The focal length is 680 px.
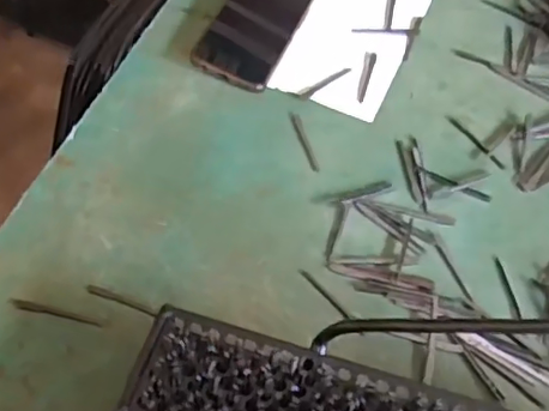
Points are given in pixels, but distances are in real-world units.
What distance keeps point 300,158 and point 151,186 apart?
130 mm

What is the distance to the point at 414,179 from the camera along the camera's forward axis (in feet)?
1.937

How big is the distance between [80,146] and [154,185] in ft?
0.244

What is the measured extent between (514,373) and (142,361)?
267mm

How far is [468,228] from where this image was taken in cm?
56.5

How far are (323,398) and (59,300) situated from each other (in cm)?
21.5

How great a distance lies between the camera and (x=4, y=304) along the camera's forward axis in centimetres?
49.4

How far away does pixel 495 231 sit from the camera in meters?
0.565

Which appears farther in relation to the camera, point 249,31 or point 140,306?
point 249,31

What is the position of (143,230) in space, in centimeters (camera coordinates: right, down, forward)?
(-10.3, 2.0, 53.3)

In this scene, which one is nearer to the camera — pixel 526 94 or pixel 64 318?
pixel 64 318

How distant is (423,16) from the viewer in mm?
717

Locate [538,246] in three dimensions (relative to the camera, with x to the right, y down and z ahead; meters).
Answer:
(0.213, 0.033, 0.561)

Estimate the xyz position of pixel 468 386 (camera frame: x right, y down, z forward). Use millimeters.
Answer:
(134, 126, 481)

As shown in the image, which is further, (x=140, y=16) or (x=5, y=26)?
(x=5, y=26)

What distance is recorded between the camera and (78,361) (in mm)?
468

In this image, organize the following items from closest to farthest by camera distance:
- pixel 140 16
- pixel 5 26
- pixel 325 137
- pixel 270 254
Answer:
pixel 270 254 < pixel 325 137 < pixel 140 16 < pixel 5 26

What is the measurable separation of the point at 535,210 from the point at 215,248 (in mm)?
271

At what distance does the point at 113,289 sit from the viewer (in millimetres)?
504

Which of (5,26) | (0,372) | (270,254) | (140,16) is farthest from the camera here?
(5,26)

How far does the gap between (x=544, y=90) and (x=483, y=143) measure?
0.338ft

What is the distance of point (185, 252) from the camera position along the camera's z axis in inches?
20.66

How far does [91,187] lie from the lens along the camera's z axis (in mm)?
549
